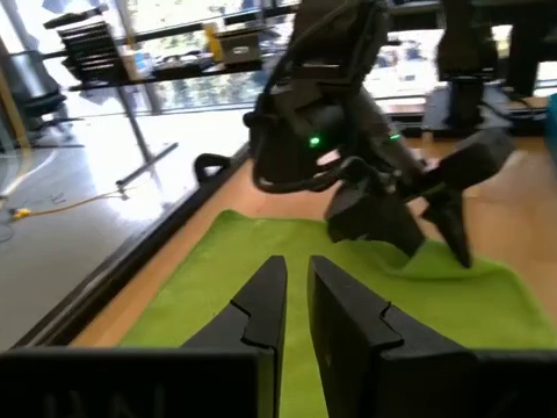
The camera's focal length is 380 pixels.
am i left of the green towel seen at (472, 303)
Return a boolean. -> true
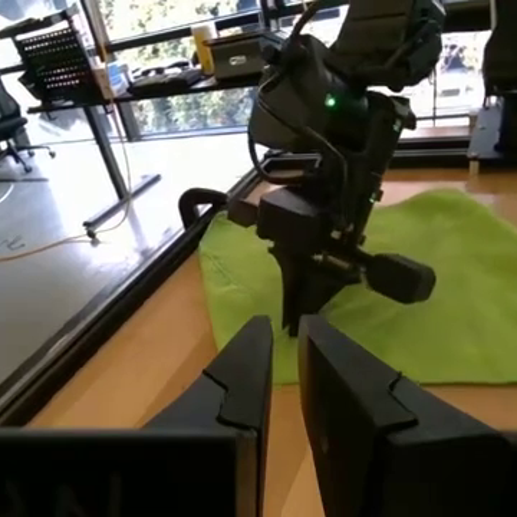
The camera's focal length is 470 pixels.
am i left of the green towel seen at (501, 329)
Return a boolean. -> true
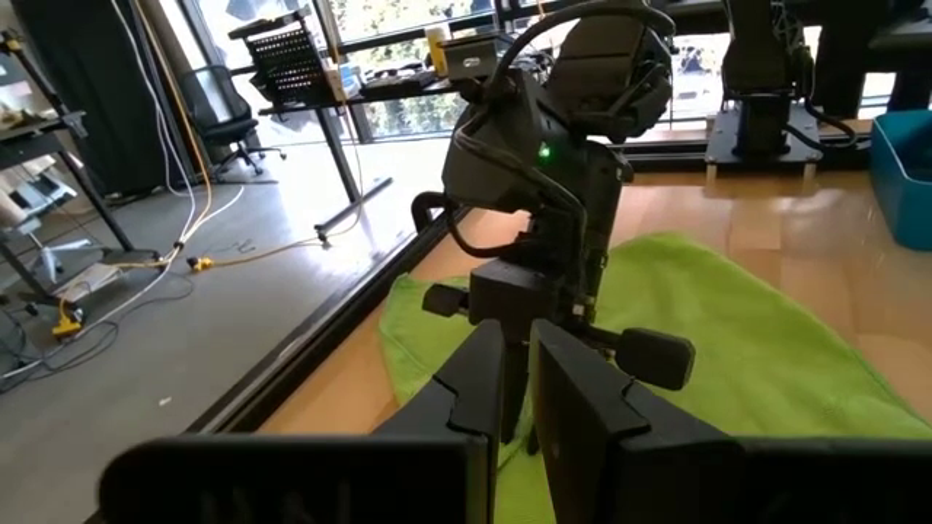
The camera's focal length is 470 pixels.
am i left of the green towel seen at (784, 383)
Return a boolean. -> true
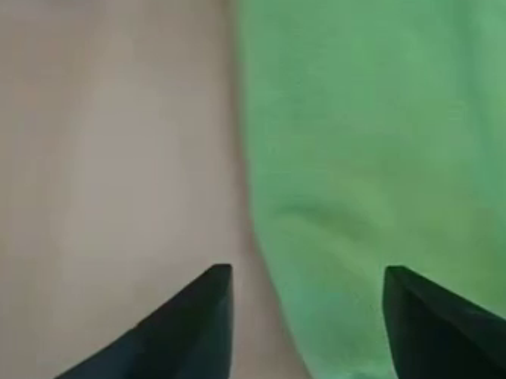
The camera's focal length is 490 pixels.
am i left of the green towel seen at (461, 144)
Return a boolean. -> true
